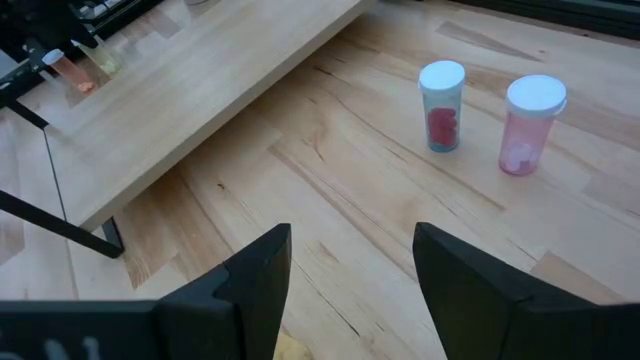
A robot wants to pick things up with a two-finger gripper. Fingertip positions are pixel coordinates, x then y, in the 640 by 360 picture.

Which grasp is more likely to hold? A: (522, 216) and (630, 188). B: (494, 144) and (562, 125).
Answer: B

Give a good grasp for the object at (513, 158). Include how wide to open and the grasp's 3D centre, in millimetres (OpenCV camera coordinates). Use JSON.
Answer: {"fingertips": [[481, 125], [575, 139]], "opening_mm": 50, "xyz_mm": [120, -29, 194]}

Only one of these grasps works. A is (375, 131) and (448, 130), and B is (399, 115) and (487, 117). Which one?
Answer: B

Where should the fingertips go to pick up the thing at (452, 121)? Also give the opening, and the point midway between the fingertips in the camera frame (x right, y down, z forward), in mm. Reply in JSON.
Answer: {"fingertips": [[406, 113], [480, 107]], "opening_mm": 48, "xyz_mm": [80, -47, 221]}

